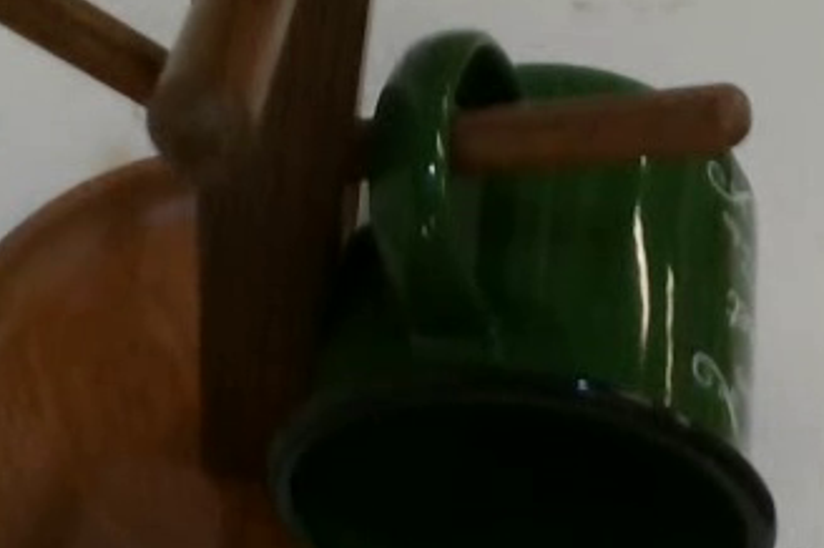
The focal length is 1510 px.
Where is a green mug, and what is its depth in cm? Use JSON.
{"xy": [513, 453], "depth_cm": 31.0}
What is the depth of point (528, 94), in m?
0.27
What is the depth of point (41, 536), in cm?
33.4
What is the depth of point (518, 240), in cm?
25.5
